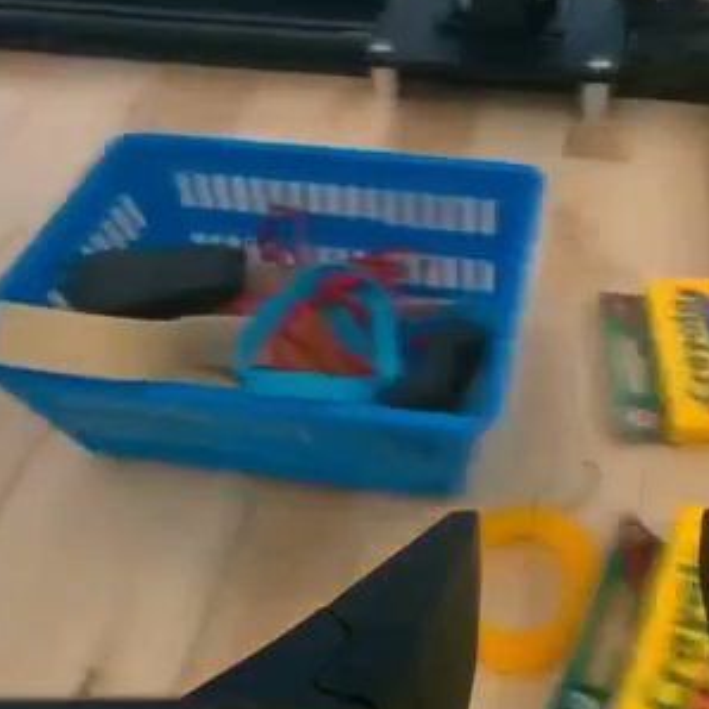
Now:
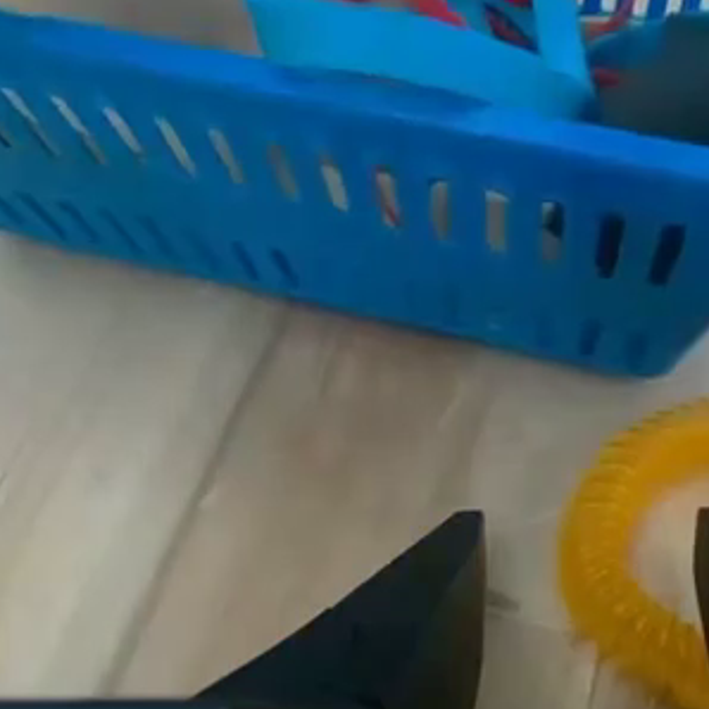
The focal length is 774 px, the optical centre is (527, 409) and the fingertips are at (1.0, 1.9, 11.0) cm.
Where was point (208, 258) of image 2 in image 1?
[216, 460]
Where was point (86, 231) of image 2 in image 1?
[151, 451]
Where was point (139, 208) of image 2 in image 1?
[182, 441]
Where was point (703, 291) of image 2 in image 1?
[449, 462]
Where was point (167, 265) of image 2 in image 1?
[193, 463]
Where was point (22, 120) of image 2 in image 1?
[124, 413]
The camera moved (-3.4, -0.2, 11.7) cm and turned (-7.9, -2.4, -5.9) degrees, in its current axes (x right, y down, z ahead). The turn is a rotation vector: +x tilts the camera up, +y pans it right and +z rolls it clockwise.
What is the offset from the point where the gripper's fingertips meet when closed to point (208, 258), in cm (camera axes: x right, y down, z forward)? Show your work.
In image 1: (216, 460)
Lens distortion: small
Without the rotation = (216, 460) rotated by (7.9, 2.4, 5.9) degrees = (254, 323)
Disparity in y = 323 - 258 = 65 px
Pixels from centre = 323 - 409 = -86 px
Depth = (focal length · move down - pixels from centre · move ahead) / disparity = (774 · (-0.2) - (-86) · 11.7) / 65 = (-154.8 - (-1006.2)) / 65 = 851.4 / 65 = 13.1 cm
Right of the camera = (x - centre x) · depth / focal length = (208 - 527) · 13.1 / 774 = -5.4 cm
Down from the camera = (y - centre y) · depth / focal length = (258 - 409) · 13.1 / 774 = -2.6 cm
Offset = (right, down, depth) - fingertips = (-5.4, -2.6, 13.1) - (1.0, 1.9, 11.0) = (-6.4, -4.5, 2.1) cm
Would the fingertips close on that exact spot? no
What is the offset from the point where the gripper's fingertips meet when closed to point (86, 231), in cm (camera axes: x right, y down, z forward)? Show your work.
In image 1: (151, 451)
Lens distortion: small
Without the rotation = (151, 451) rotated by (7.9, 2.4, 5.9) degrees = (192, 308)
Disparity in x = 192 - 86 = 106 px
Pixels from centre = 192 - 527 = -335 px
Depth = (focal length · move right - pixels from centre · move ahead) / disparity = (774 · (-3.4) - (-335) · 11.7) / 106 = (-2631.6 - (-3919.5)) / 106 = 1287.9 / 106 = 12.2 cm
Right of the camera = (x - centre x) · depth / focal length = (86 - 527) · 12.2 / 774 = -7.0 cm
Down from the camera = (y - centre y) · depth / focal length = (231 - 409) · 12.2 / 774 = -2.8 cm
Offset = (right, down, depth) - fingertips = (-7.0, -2.8, 12.2) - (1.0, 1.9, 11.0) = (-8.0, -4.7, 1.2) cm
Would the fingertips close on that exact spot? no
